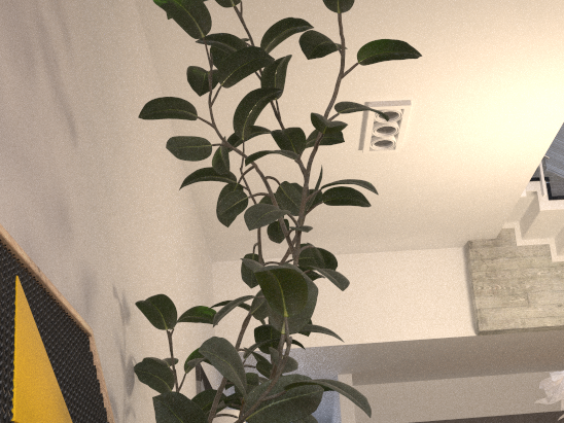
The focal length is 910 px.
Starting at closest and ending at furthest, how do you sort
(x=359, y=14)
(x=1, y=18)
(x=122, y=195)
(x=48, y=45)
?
(x=1, y=18) < (x=48, y=45) < (x=122, y=195) < (x=359, y=14)

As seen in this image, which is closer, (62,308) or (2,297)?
(2,297)

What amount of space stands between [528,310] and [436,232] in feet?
3.43

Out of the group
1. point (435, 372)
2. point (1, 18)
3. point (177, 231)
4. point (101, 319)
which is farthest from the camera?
point (435, 372)

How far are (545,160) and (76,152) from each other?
505 centimetres

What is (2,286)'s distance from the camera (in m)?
1.77

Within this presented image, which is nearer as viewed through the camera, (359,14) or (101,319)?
(101,319)

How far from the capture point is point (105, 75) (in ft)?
11.7

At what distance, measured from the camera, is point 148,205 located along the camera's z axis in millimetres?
4425

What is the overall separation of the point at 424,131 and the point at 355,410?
4.35 m

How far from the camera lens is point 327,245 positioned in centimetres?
781

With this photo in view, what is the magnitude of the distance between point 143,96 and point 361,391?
569 centimetres

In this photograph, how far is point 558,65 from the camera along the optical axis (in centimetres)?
521

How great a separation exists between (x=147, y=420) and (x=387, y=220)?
3.83m

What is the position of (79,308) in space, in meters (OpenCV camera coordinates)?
(-0.60, 0.29, 2.79)

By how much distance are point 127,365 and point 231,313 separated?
172 inches

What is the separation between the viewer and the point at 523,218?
7771 mm

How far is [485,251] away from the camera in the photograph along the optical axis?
7.84 metres

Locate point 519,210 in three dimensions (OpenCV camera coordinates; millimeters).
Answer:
(2021, -15, 7660)

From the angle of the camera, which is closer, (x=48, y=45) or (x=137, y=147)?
(x=48, y=45)

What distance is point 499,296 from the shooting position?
7683 millimetres

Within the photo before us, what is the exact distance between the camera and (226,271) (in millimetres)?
8016

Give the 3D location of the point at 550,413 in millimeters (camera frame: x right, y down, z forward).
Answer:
(2733, 2053, 8973)
